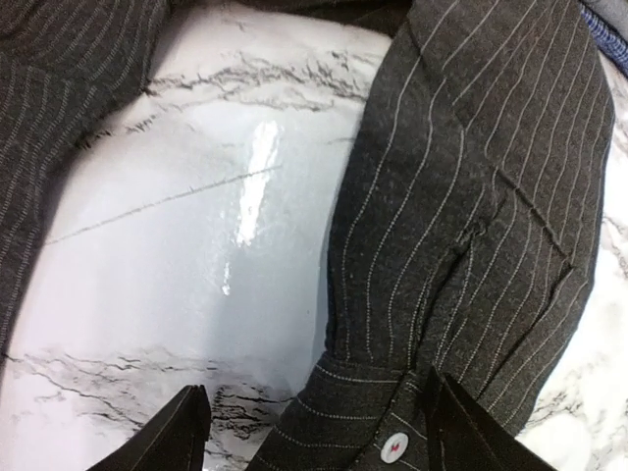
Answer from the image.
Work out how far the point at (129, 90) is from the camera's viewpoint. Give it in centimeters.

It's about 10.2cm away.

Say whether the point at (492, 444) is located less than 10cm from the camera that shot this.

Yep.

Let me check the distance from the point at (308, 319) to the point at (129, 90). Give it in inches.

roughly 4.0in

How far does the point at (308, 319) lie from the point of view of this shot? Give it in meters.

Close to 0.107m.

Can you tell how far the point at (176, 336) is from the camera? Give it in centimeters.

Estimated at 10.1cm.

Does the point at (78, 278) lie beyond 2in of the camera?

Yep.

